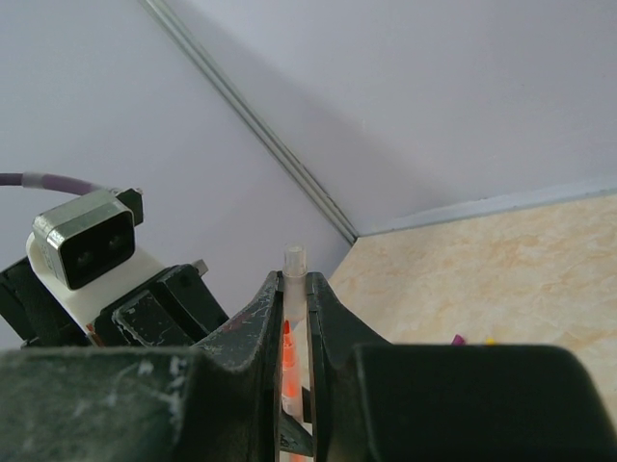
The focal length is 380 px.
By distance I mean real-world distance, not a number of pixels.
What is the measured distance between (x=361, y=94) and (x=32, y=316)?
632 mm

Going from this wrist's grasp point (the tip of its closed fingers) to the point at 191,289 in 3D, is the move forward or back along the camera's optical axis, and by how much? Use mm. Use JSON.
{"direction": "forward", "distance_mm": 72}

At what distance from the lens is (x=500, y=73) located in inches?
21.40

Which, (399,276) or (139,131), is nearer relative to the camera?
(399,276)

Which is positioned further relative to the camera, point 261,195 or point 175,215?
point 261,195

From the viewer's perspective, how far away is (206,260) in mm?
841

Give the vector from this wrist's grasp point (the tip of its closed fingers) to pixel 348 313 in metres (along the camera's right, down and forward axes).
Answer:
(0.015, 0.002, -0.044)

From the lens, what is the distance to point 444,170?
2.399ft

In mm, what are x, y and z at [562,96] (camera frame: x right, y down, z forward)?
(353, -191, 519)

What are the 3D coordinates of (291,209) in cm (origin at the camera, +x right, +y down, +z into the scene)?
(-4.3, -6.3, 97.3)

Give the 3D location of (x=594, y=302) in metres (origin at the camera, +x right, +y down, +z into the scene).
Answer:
(0.327, 0.079, 0.427)

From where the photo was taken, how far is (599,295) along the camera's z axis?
16.88 inches

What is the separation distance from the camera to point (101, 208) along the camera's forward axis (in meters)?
0.199

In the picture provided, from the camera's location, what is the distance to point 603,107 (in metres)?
0.499

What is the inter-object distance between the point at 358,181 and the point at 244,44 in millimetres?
390

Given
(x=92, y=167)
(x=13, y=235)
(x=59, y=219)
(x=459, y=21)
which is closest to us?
(x=59, y=219)

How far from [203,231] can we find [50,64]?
0.439 metres

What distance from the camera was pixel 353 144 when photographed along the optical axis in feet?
2.700

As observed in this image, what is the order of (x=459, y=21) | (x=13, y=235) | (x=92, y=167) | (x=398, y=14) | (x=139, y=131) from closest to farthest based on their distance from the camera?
1. (x=459, y=21)
2. (x=398, y=14)
3. (x=13, y=235)
4. (x=92, y=167)
5. (x=139, y=131)

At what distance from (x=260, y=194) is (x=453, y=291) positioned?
0.517 meters

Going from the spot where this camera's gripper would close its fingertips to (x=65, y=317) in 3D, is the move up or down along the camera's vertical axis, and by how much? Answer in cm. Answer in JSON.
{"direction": "down", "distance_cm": 3.6}

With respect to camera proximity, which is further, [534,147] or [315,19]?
[315,19]

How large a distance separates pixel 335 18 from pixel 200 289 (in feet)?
1.907

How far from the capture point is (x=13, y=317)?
0.860 feet

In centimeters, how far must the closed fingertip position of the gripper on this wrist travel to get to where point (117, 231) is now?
11.8

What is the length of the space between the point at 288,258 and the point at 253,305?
0.035 m

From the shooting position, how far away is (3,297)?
0.259 m
